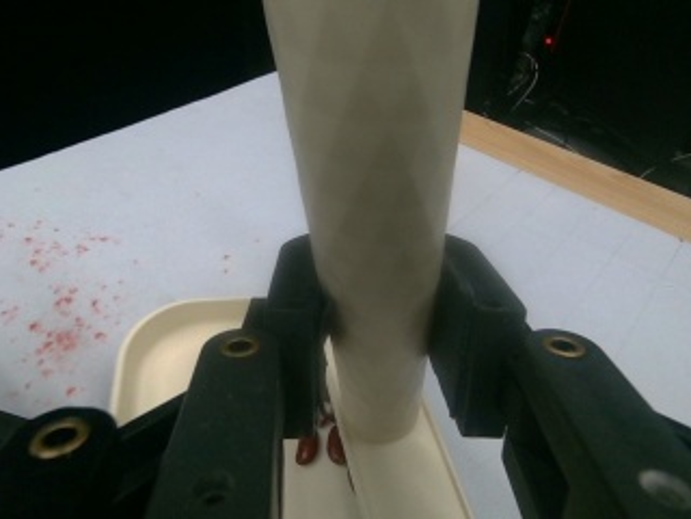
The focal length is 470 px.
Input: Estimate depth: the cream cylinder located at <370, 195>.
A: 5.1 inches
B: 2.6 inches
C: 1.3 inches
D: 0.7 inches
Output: B: 2.6 inches
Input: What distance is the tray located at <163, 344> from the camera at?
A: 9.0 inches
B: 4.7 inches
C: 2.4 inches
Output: A: 9.0 inches
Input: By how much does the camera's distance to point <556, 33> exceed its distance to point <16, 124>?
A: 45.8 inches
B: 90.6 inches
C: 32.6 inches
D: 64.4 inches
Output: C: 32.6 inches
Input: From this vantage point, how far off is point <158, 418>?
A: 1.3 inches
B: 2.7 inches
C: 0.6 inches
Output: B: 2.7 inches
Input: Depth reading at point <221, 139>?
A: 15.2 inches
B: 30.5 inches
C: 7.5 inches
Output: A: 15.2 inches
